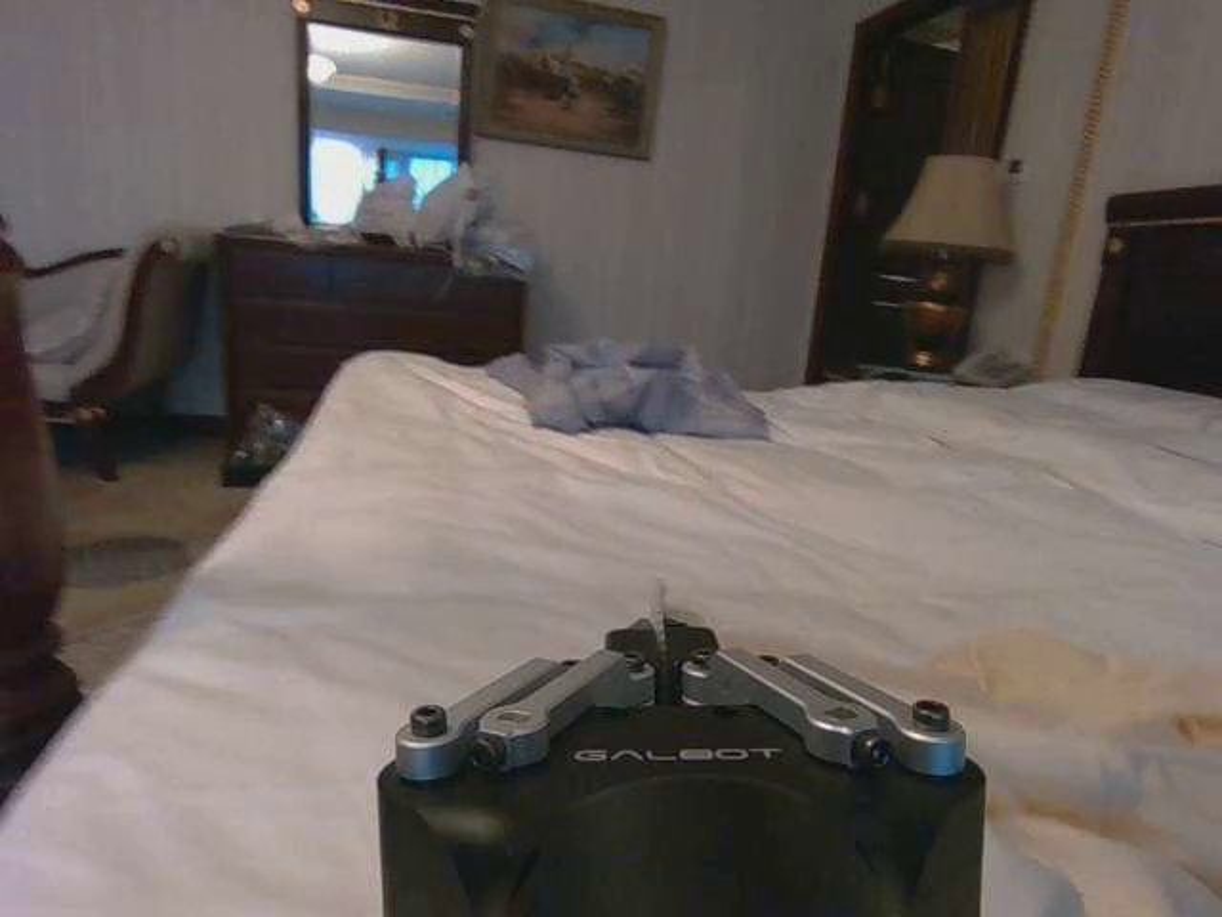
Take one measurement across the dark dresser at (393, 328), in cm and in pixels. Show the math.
Physical size ~ 113.7 cm
Edges: (226, 339), (522, 321)
Apparent size = sqrt((522 - 226)**2 + (339 - 321)**2) = 297 px
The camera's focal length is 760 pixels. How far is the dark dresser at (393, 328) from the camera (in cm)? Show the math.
Depth = focal length * physical size / apparent size = 760 * 113.7 / 297 = 290.9 cm
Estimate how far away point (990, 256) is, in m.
2.54
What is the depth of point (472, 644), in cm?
46.7
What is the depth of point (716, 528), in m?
0.73
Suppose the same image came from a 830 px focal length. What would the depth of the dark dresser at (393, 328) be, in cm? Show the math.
Depth = focal length * physical size / apparent size = 830 * 113.7 / 297 = 317.7 cm
